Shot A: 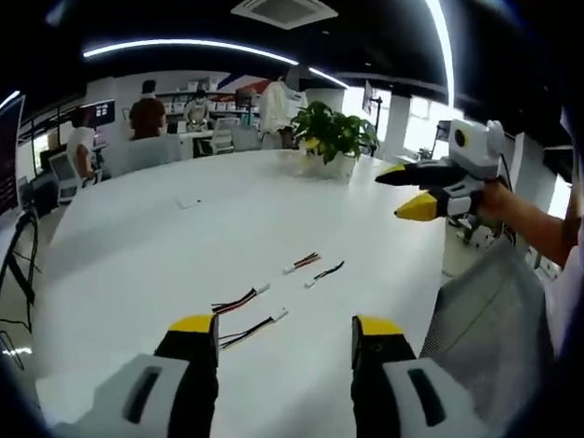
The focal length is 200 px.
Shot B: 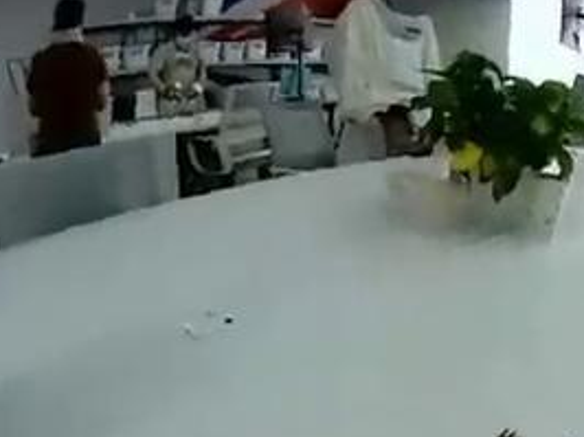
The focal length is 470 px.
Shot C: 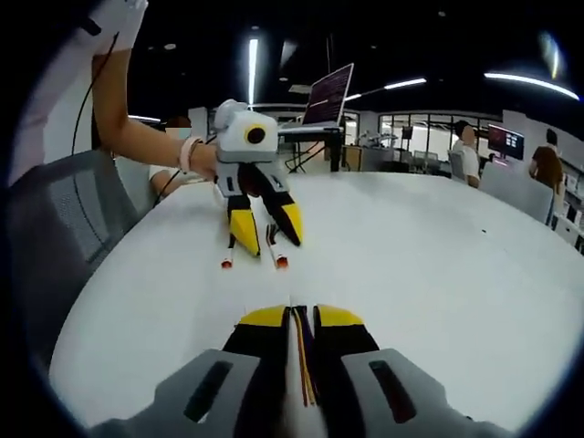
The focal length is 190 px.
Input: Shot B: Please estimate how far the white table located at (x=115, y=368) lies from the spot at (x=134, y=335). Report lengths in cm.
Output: 7.2 cm.
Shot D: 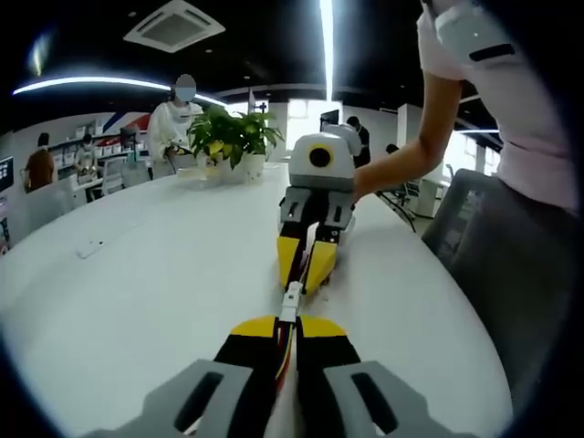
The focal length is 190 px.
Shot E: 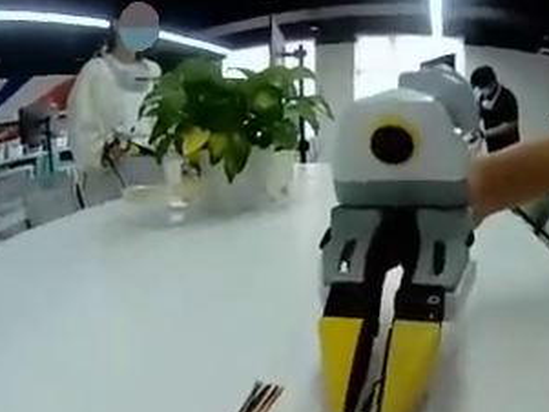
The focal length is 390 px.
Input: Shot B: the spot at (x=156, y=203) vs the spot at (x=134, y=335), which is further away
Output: The spot at (x=156, y=203).
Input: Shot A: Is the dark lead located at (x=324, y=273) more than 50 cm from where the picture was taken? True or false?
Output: False.
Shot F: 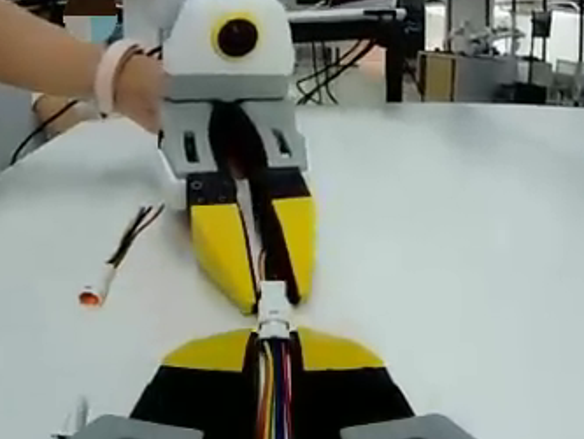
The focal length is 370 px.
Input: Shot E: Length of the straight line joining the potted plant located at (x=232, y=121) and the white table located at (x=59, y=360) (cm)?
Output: 53.9 cm.
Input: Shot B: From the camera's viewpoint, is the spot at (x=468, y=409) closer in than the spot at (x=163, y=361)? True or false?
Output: True.
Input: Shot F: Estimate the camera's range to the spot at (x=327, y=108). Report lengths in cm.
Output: 56.3 cm.
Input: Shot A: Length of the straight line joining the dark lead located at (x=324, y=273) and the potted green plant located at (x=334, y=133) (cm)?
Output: 62.0 cm.
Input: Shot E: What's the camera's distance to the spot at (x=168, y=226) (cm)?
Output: 71.1 cm.
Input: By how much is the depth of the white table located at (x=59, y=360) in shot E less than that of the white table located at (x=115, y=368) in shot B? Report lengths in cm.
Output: 23.4 cm.
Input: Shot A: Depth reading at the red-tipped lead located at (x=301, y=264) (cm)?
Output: 34.1 cm.
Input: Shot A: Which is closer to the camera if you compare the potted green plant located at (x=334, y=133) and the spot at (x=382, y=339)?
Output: The spot at (x=382, y=339).
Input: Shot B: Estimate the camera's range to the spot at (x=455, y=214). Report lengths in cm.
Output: 85.8 cm.
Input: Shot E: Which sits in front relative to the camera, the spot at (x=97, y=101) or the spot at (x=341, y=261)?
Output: The spot at (x=341, y=261).
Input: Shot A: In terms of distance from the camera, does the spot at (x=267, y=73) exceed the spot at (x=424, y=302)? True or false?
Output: True.
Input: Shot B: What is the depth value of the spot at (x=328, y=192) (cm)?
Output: 116.9 cm.
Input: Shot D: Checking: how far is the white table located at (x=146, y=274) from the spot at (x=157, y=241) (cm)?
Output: 9.4 cm.
